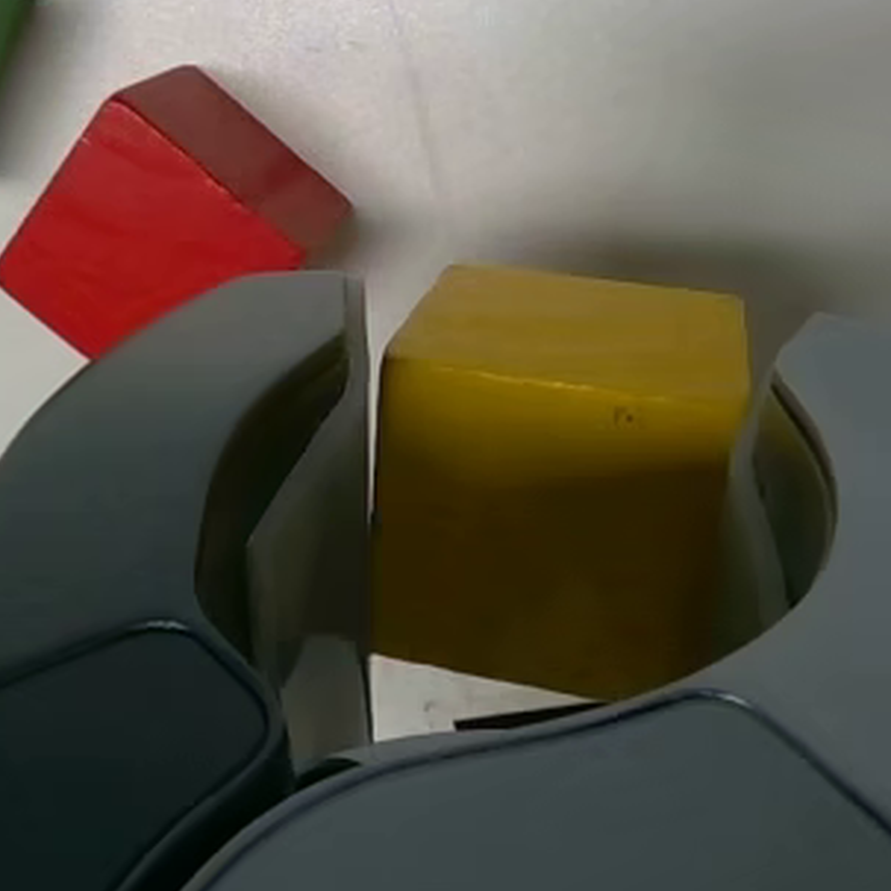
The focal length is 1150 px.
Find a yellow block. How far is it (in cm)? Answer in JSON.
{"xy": [560, 413], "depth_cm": 11.1}
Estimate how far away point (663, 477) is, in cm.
11.0
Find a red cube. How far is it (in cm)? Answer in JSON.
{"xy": [174, 195], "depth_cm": 18.4}
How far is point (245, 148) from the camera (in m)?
0.199
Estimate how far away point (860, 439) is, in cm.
8.4
